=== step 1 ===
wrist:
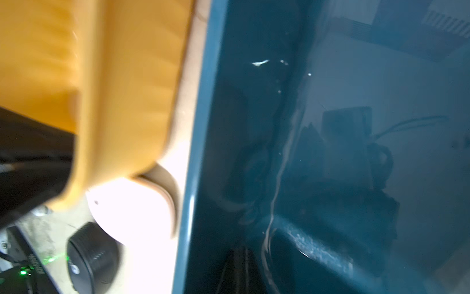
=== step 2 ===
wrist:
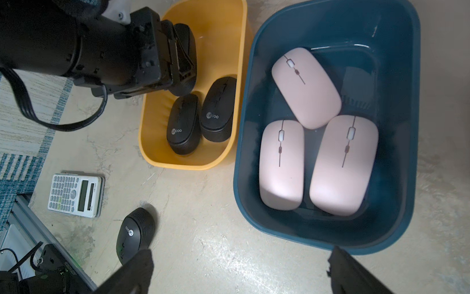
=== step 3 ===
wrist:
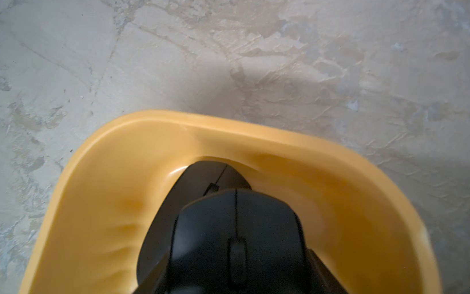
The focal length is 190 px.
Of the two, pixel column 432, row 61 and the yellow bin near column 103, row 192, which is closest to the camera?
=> yellow bin near column 103, row 192
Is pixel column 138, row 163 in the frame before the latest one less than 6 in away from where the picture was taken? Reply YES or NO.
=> NO
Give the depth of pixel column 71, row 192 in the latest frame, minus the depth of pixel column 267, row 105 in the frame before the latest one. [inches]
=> -7.2
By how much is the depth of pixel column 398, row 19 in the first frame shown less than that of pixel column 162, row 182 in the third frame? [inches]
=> 2.2
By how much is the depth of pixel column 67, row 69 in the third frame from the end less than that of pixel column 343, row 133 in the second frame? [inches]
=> 1.4
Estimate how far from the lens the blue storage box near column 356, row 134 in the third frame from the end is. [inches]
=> 3.6
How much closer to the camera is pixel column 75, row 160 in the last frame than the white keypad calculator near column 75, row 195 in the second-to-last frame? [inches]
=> 12.6
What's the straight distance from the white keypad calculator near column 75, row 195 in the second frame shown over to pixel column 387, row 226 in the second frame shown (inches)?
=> 21.3
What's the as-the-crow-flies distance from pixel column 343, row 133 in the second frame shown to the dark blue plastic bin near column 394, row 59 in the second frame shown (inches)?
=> 3.5
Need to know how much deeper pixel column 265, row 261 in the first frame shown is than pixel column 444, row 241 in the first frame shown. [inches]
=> 1.3
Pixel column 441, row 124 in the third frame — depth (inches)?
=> 5.1
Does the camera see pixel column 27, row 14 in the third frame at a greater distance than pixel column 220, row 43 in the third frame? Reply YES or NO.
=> YES
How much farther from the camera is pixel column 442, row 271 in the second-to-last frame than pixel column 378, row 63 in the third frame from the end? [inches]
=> 3.9
